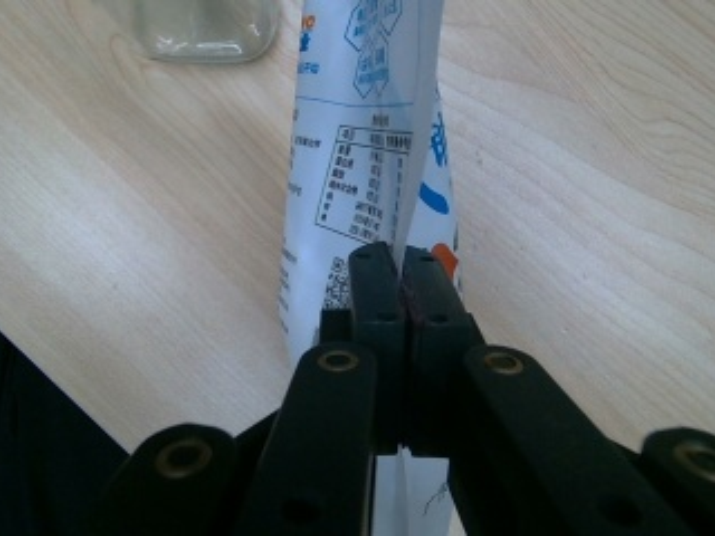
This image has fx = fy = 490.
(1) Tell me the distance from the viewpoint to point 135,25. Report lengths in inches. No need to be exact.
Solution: Depth: 9 inches.
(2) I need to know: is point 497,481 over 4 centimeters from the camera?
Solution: Yes
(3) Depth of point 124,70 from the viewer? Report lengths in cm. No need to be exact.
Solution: 23 centimeters from the camera.
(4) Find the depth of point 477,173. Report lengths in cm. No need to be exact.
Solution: Estimated at 23 centimeters.
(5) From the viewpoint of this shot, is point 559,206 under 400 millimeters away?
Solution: Yes
